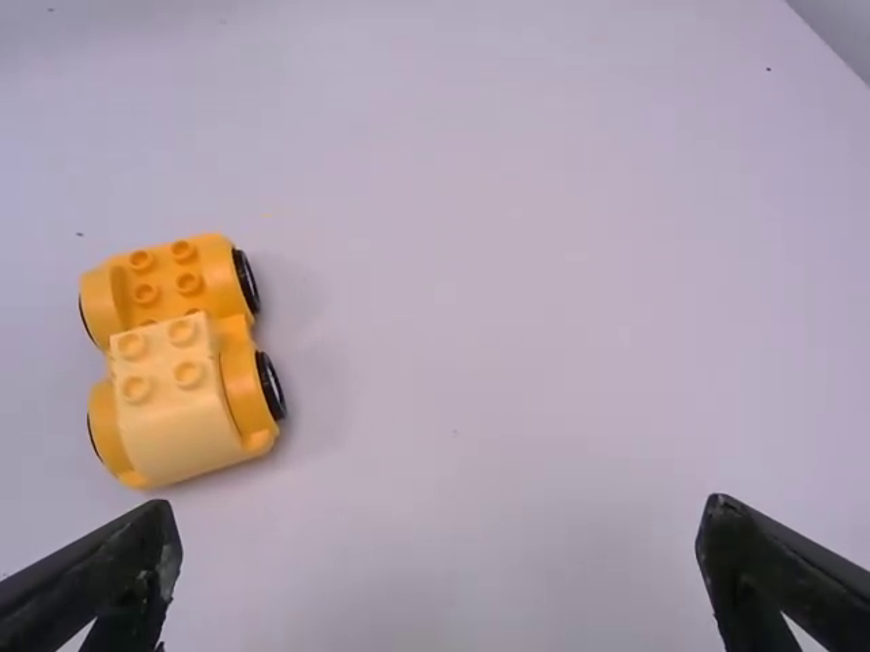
To center on the square yellow plastic block seen at x=177, y=428, the arm must translate left.
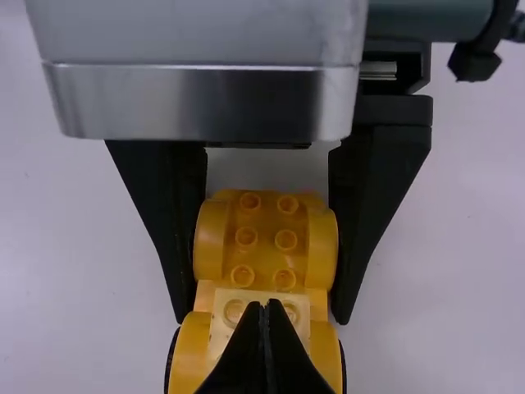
To center on the square yellow plastic block seen at x=230, y=304, the arm must translate left.
